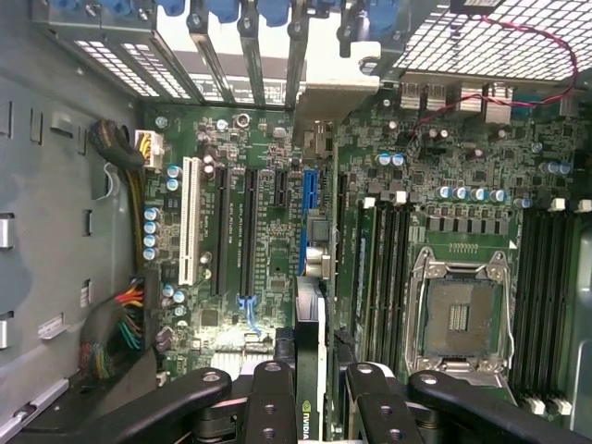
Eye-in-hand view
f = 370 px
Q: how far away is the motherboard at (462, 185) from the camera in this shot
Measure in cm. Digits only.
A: 26.4
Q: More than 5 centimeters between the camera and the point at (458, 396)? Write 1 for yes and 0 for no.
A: 1
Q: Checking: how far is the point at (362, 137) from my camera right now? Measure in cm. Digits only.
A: 25.9
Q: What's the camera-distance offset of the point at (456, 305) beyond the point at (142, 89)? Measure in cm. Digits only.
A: 4.4
